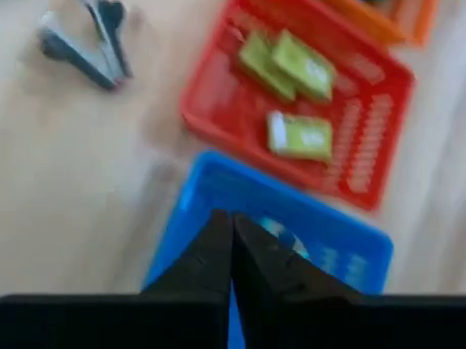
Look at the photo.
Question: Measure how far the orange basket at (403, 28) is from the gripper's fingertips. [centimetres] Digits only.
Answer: 29.5

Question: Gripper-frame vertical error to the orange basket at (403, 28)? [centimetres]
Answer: 7.2 up

